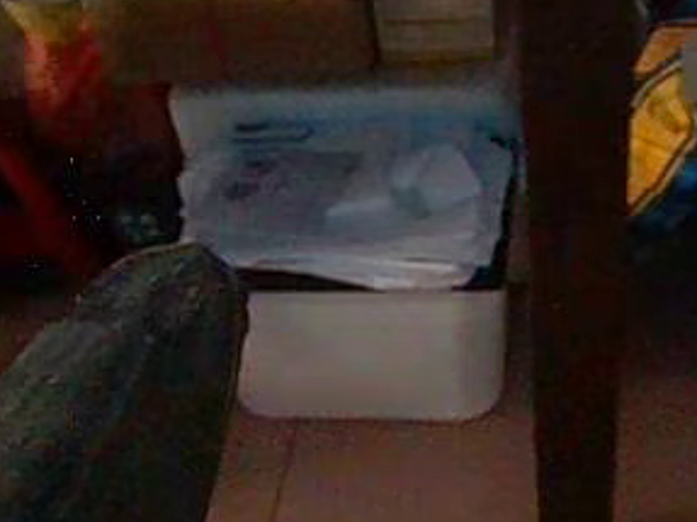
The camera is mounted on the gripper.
Which is nearer to the camera, would you say: the surface at (x=1, y=176) or the dark table leg @ (x=579, y=207)?

The dark table leg @ (x=579, y=207), by the look of it.

i need the depth for the surface at (x=503, y=253)

About 90.1 cm.

Camera-to-white bin @ (x=375, y=355) range?

The camera is 98.7 cm from the white bin @ (x=375, y=355).

how far past the surface at (x=380, y=239) is the surface at (x=241, y=91), depth-wise

16.7 cm behind.

What's the distance from my viewpoint to the surface at (x=421, y=433)?

Estimated at 105.0 cm.

